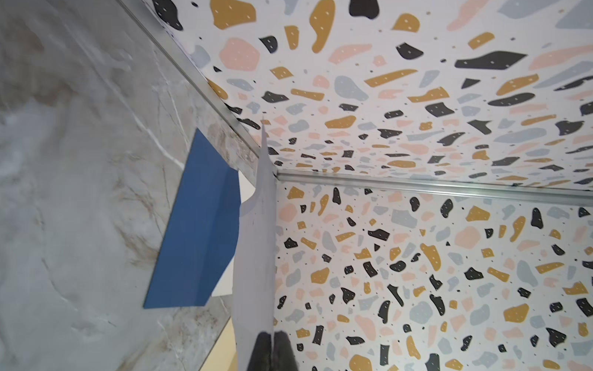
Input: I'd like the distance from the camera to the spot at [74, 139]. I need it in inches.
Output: Maybe 7.0 in.
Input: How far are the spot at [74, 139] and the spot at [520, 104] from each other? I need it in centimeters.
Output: Around 50.0 cm, point to point.
